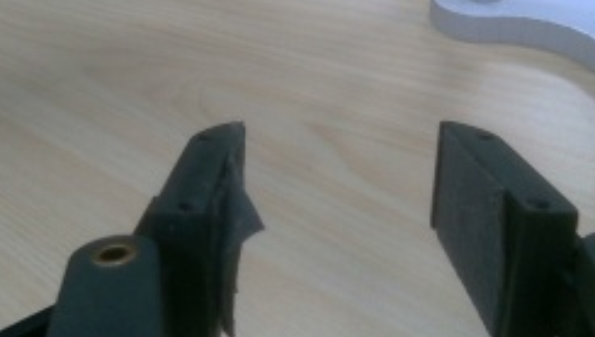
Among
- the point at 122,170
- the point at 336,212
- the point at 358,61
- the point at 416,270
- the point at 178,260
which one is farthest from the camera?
the point at 358,61

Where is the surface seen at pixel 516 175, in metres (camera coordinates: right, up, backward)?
(0.033, -0.001, -0.080)

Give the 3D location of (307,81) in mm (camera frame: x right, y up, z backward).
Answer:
(5, 46, -273)

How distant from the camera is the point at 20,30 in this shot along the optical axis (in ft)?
1.221

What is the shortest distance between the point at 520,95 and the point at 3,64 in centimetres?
31.3

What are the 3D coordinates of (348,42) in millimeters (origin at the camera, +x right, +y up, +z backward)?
(29, 71, -293)

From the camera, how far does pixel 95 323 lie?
0.188 ft

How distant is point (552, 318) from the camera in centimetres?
7.7

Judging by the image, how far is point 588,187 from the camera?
0.197 m

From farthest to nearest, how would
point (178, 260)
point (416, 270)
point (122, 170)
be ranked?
point (122, 170)
point (416, 270)
point (178, 260)

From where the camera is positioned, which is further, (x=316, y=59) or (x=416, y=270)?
(x=316, y=59)

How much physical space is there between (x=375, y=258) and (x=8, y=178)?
0.182m

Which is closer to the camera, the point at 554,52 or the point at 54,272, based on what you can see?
the point at 54,272

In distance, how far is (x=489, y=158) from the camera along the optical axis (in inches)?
3.34

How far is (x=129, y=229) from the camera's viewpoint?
0.721 feet

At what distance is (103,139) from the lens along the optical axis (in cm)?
26.5

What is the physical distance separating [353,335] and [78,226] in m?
0.126

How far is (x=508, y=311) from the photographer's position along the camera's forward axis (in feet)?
0.254

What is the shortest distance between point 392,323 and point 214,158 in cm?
10.8

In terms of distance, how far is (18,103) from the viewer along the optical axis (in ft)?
0.991

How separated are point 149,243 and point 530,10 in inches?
9.87

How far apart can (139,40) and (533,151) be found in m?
0.242

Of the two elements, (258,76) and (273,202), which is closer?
(273,202)
